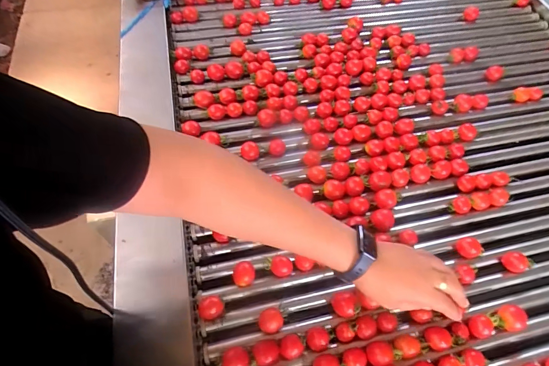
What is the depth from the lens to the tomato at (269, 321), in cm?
43.1
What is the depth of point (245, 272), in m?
0.45
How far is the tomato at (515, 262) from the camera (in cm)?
48.6
